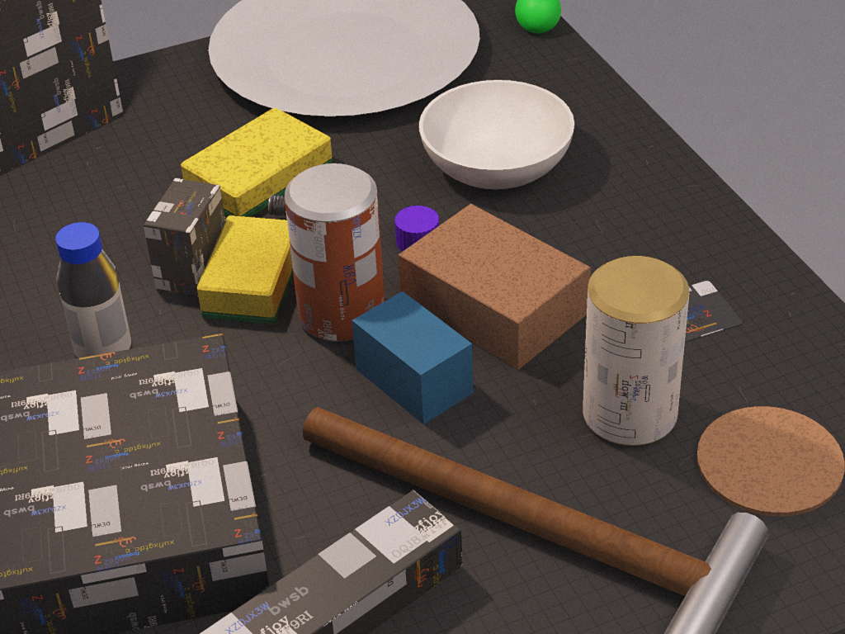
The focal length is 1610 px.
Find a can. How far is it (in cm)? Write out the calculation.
Position in the image: (634, 349)
Endpoints: (631, 445), (639, 255)
Size in the image = √((639 - 631)² + (445 - 255)²) = 190 px
Actual size ≈ 13.3 cm
Distance from the camera = focal length · actual size / size in the image = 1610 · 13.3 / 190 = 112.7 cm
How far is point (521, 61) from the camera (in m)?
1.480
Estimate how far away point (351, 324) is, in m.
1.191
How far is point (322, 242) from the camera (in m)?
1.137
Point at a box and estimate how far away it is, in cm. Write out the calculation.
Position in the image: (184, 234)
Endpoints: (160, 289), (199, 182)
Size in the image = √((199 - 160)² + (289 - 182)²) = 114 px
Actual size ≈ 8.8 cm
Distance from the camera = focal length · actual size / size in the image = 1610 · 8.8 / 114 = 124.3 cm
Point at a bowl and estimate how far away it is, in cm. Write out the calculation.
Position in the image: (497, 133)
Endpoints: (420, 134), (572, 134)
Size in the image = 572 - 420 = 152 px
Actual size ≈ 12.6 cm
Distance from the camera = focal length · actual size / size in the image = 1610 · 12.6 / 152 = 133.5 cm
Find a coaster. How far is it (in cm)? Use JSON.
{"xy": [770, 461], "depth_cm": 109.4}
